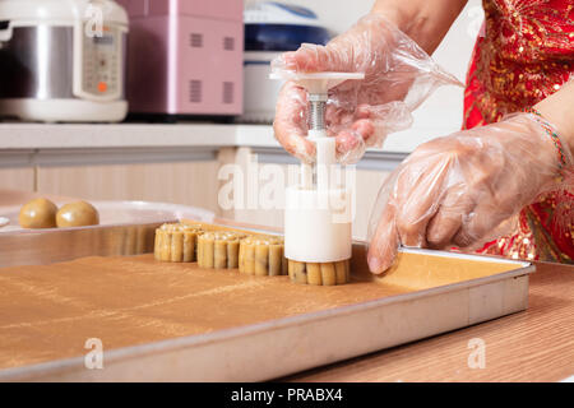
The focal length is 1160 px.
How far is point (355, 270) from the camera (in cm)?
84.4
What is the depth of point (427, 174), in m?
0.841
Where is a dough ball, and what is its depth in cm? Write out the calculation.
Position in the image: (77, 216)
Endpoints: (56, 217), (98, 214)
Size in pixels = sqrt((98 - 56)**2 + (217 - 214)**2) = 42 px
Physical size ~ 3.8 cm
Distance = focal length * physical size / size in pixels = 1160 * 3.8 / 42 = 105.0 cm
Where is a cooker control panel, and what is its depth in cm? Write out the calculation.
Position in the image: (101, 65)
Endpoints: (98, 100), (106, 26)
Size in pixels = sqrt((106 - 98)**2 + (100 - 26)**2) = 74 px
Physical size ~ 11.5 cm
Distance = focal length * physical size / size in pixels = 1160 * 11.5 / 74 = 180.3 cm
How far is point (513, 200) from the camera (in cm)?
87.3
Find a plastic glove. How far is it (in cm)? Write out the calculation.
Position in the image: (357, 97)
Endpoints: (274, 131), (426, 54)
Size in pixels = sqrt((426 - 274)**2 + (131 - 54)**2) = 170 px
Physical size ~ 14.6 cm
Distance = focal length * physical size / size in pixels = 1160 * 14.6 / 170 = 99.6 cm
